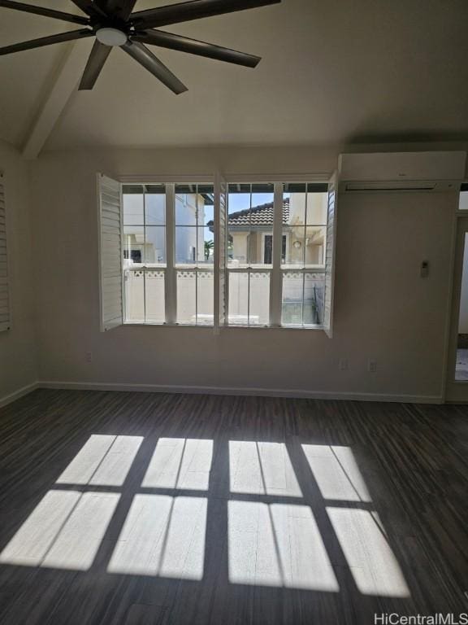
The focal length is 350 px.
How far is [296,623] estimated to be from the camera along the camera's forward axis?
147 cm

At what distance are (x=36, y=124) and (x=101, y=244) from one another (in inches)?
55.4

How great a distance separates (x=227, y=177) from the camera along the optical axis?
386 cm

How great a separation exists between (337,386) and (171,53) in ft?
11.9

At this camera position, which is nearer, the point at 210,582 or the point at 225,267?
the point at 210,582

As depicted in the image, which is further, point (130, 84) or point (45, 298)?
point (45, 298)

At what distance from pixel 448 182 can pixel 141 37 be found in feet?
10.2

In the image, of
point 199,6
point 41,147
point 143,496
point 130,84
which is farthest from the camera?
point 41,147

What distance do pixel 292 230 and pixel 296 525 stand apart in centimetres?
294

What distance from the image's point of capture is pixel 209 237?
4.09m

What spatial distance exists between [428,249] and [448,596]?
10.2 feet

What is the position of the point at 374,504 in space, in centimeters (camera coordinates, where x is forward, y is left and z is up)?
(223, -91, -124)

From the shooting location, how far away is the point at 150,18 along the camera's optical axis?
5.49 feet

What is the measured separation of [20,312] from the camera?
13.0 feet

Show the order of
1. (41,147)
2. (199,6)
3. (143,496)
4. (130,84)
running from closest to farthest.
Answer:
(199,6)
(143,496)
(130,84)
(41,147)

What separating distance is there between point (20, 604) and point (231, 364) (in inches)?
109

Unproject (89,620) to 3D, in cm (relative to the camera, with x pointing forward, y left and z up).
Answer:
(148, 62, -131)

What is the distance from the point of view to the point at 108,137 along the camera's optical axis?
3.79 m

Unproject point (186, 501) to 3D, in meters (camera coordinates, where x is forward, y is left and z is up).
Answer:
(2.22, 0.31, -1.21)

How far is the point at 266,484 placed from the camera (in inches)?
95.0

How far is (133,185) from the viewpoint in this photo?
4.09 metres

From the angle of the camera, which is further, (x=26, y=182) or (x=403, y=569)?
(x=26, y=182)

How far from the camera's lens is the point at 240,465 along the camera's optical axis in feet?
8.63
